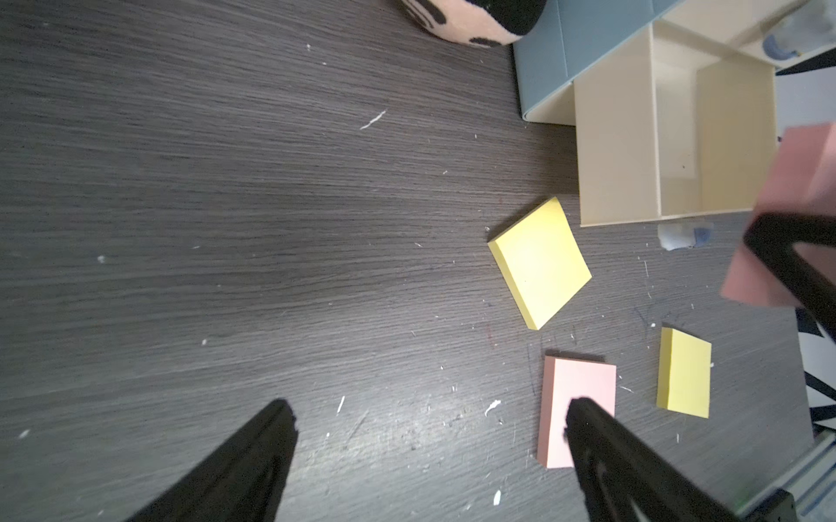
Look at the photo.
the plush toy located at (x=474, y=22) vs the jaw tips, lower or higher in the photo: Higher.
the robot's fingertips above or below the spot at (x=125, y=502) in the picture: Above.
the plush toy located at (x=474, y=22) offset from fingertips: Right 31 mm, up 125 mm and forward 161 mm.
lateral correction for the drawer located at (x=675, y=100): Right.
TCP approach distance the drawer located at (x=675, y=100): 222 mm.
